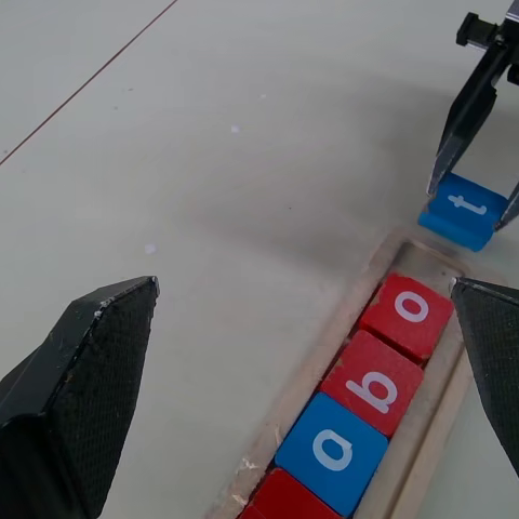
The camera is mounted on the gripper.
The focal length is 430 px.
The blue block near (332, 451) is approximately 3cm in width.
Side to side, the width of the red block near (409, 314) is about 3cm.
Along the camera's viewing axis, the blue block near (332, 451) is 15cm out.
